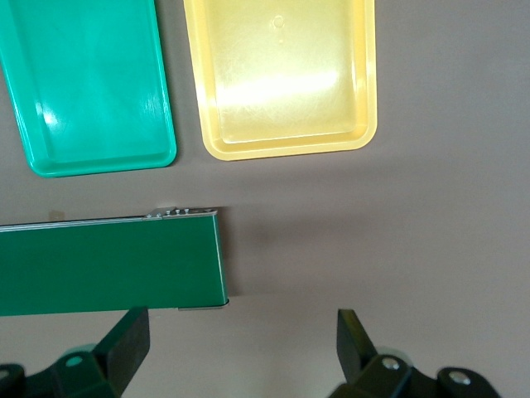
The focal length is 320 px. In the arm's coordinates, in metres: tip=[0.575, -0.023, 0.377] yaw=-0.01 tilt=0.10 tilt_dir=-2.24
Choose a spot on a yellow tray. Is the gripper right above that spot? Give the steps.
Yellow tray: pixel (281, 79)
Spot straight below the gripper: (272, 191)
Error right in the image ≈ 0.016 m
Error up in the image ≈ 0.176 m
Image right, in the arm's axes = (cos(yaw), sin(yaw)) = (cos(-0.01), sin(-0.01)) = (1.000, -0.010)
Image up, in the arm's axes = (-sin(yaw), cos(yaw)) = (0.010, 1.000)
Move = error right * image right + error up * image up = 0.016 * (1.000, -0.010) + 0.176 * (0.010, 1.000) = (0.018, 0.176) m
Goal = tip + move = (0.575, -0.023) + (0.018, 0.176) = (0.593, 0.153) m
Distance to move = sqrt(0.018^2 + 0.176^2) = 0.177 m
Lined up (within 0.02 m)? 0.177 >= 0.02, so no
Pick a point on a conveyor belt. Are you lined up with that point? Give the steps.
Conveyor belt: pixel (108, 264)
Spot straight below the gripper: (272, 191)
Error right in the image ≈ -0.262 m
Error up in the image ≈ -0.105 m
Image right, in the arm's axes = (cos(yaw), sin(yaw)) = (cos(-0.01), sin(-0.01)) = (1.000, -0.010)
Image up, in the arm's axes = (-sin(yaw), cos(yaw)) = (0.010, 1.000)
Move = error right * image right + error up * image up = -0.262 * (1.000, -0.010) + (-0.105) * (0.010, 1.000) = (-0.263, -0.102) m
Goal = tip + move = (0.575, -0.023) + (-0.263, -0.102) = (0.312, -0.125) m
Distance to move = sqrt((-0.263)^2 + (-0.102)^2) = 0.282 m
Lined up (within 0.02 m)? 0.282 >= 0.02, so no
